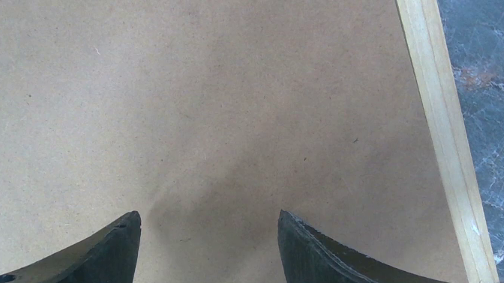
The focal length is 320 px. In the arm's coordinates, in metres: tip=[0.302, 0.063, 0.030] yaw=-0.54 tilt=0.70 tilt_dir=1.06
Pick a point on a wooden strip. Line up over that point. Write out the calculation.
Wooden strip: at (456, 165)
Spot straight below the gripper: (209, 207)
Offset right in the picture: about 0.124 m
Offset up in the picture: about 0.022 m
Picture right, in the arm's axes = (cos(yaw), sin(yaw)) = (cos(-0.54), sin(-0.54)) = (0.858, -0.514)
Picture up, in the arm's axes = (-sin(yaw), cos(yaw)) = (0.514, 0.858)
Move = offset right * picture right + offset up * picture up = 0.124 * (0.858, -0.514) + 0.022 * (0.514, 0.858) = (0.118, -0.045) m
New position = tip + move = (0.302, 0.063) + (0.118, -0.045) = (0.420, 0.018) m
Length of the move = sqrt(0.118^2 + (-0.045)^2) = 0.126 m
Lined up to begin with (within 0.02 m)? 0.126 >= 0.02, so no
